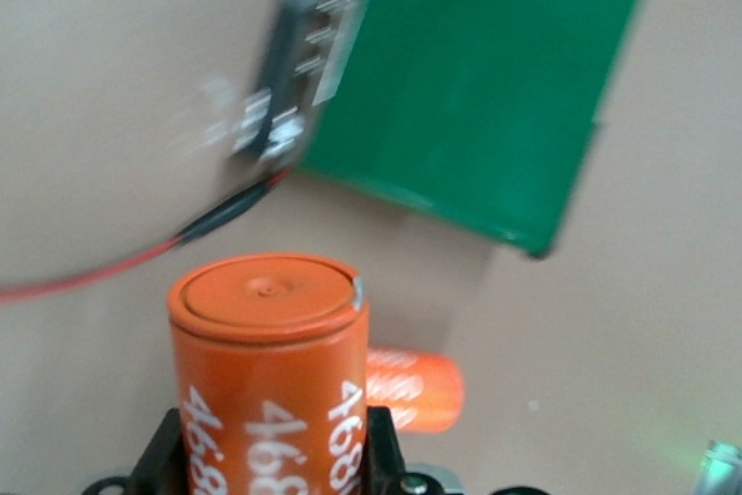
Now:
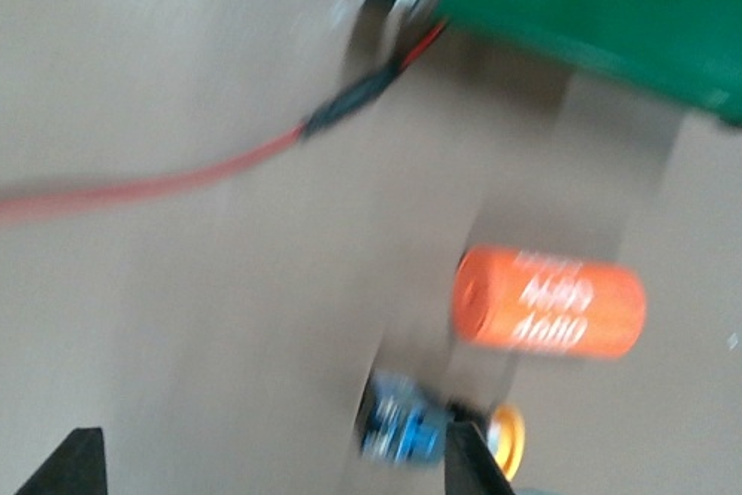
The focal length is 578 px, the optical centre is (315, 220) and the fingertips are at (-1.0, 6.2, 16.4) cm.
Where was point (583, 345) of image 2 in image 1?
[414, 425]
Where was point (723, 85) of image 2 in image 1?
[522, 228]
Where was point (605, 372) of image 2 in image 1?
[433, 443]
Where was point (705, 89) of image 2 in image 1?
[508, 233]
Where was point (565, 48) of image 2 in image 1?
[402, 201]
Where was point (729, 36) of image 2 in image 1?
[527, 192]
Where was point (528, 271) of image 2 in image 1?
[371, 367]
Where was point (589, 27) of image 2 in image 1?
[421, 185]
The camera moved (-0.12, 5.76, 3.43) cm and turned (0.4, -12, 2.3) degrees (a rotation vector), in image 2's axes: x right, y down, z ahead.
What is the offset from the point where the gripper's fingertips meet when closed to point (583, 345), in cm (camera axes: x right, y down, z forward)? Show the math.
Same point in image 1: (414, 425)
Lens distortion: small
Without the rotation = (414, 425) rotated by (-0.4, 12, -2.3) degrees = (555, 436)
Disparity in y = 436 - 345 = 91 px
Pixels from centre = 436 - 220 = 216 px
Depth = (focal length × move down - pixels from centre × move ahead) / disparity = (578 × 5.76 - 216 × 3.43) / 91 = (3329.28 - 740.88) / 91 = 2588.4 / 91 = 28.4 cm
Right of the camera = (x - centre x) × depth / focal length = (583 - 315) × 28.4 / 578 = 13.2 cm
Down from the camera = (y - centre y) × depth / focal length = (345 - 220) × 28.4 / 578 = 6.1 cm
Offset = (right, down, depth) - fingertips = (13.2, 6.1, 28.4) - (-1.0, 6.2, 16.4) = (14.2, -0.1, 12.0) cm
Between the fingers? no
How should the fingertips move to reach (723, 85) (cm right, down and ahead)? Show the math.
Same point in image 1: (522, 228)
Lens distortion: small
Without the rotation = (522, 228) rotated by (-0.4, 12, -2.3) degrees = (672, 221)
Disparity in y = 221 - 85 = 136 px
Pixels from centre = 221 - 220 = 1 px
Depth = (focal length × move down - pixels from centre × move ahead) / disparity = (578 × 5.76 - 1 × 3.43) / 136 = (3329.28 - 3.43) / 136 = 3325.85 / 136 = 24.5 cm
Right of the camera ≈ 17.5 cm
Down from the camera ≈ -5.8 cm
Offset = (right, down, depth) - fingertips = (17.5, -5.8, 24.5) - (-1.0, 6.2, 16.4) = (18.5, -12.0, 8.1) cm
Between the fingers? no
